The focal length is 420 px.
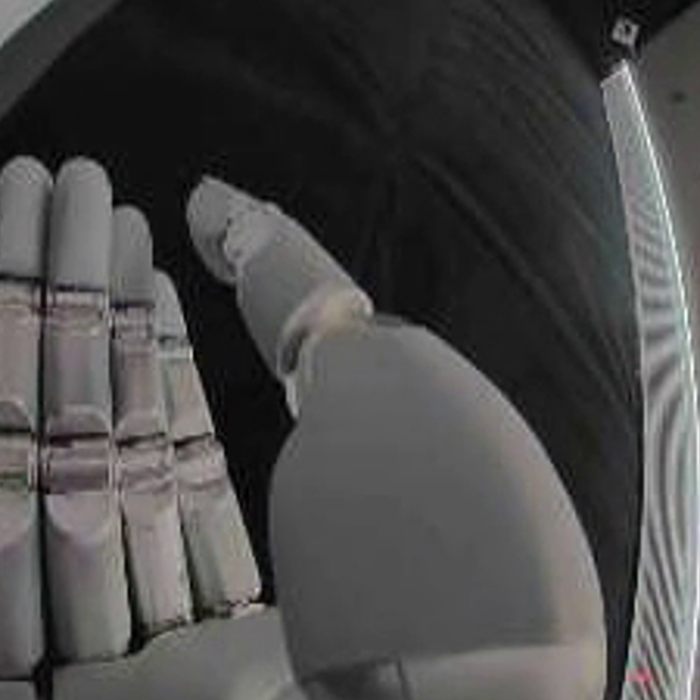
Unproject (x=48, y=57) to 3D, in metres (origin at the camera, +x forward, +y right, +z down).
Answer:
(0.208, -0.197, -0.166)

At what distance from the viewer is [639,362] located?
5.344ft

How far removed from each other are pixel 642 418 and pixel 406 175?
1.346m

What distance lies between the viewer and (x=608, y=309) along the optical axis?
1515 mm

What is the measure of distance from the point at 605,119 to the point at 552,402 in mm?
1823

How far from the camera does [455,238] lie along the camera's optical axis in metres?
1.024

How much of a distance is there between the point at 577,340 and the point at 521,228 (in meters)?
0.353

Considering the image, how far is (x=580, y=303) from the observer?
136.5 cm

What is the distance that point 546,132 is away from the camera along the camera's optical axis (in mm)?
1537

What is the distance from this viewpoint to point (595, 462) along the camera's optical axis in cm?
122.8

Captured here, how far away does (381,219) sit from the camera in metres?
0.885

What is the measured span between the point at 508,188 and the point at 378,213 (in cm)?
58.7

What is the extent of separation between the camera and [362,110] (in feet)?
3.059

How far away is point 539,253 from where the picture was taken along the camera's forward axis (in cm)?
126.2

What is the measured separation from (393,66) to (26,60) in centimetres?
103.3

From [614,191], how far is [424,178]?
5.078 feet

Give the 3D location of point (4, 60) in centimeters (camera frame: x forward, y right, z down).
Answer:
(16.4, -19.1, -14.1)

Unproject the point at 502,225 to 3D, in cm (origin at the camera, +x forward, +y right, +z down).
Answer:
(116.6, 44.5, -28.4)
